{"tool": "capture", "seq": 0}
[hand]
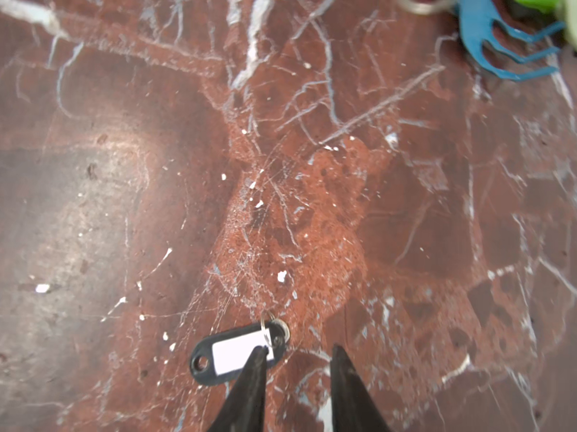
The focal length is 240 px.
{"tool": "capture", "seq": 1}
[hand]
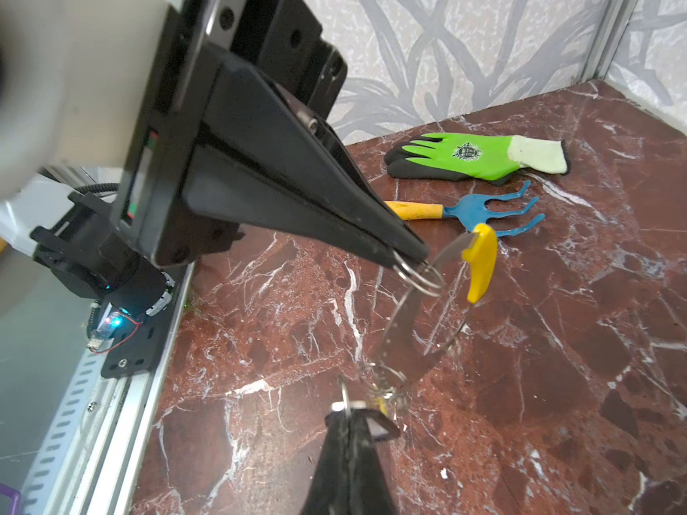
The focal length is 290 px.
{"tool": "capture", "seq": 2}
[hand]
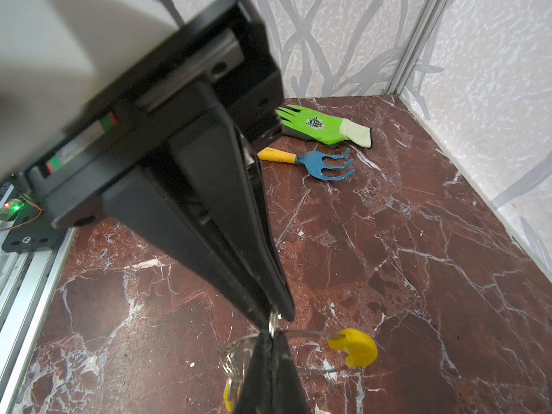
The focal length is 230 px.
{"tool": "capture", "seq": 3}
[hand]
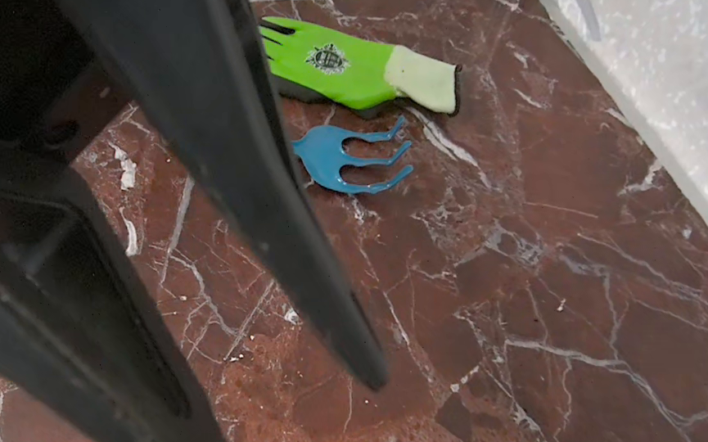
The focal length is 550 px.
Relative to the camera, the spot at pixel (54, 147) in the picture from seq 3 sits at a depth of four inches.
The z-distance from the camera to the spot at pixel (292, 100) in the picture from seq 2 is twenty-three inches.
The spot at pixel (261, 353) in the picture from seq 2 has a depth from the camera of three inches.
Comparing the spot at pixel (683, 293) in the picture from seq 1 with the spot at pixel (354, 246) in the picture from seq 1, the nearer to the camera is the spot at pixel (354, 246) in the picture from seq 1.
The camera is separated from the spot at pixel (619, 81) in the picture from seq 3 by twenty-six inches.
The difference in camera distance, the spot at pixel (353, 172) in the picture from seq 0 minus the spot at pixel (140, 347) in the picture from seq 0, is two inches.
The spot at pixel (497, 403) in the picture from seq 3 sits fifteen inches from the camera.
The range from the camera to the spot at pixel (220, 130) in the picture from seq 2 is three inches.
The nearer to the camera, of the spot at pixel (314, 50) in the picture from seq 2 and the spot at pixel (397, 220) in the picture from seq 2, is the spot at pixel (397, 220) in the picture from seq 2.
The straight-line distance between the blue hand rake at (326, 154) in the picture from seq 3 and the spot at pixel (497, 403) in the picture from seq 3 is nine inches.
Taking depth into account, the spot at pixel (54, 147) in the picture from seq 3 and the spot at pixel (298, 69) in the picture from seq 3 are eighteen inches apart.
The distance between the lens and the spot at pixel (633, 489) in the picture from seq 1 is eight inches.
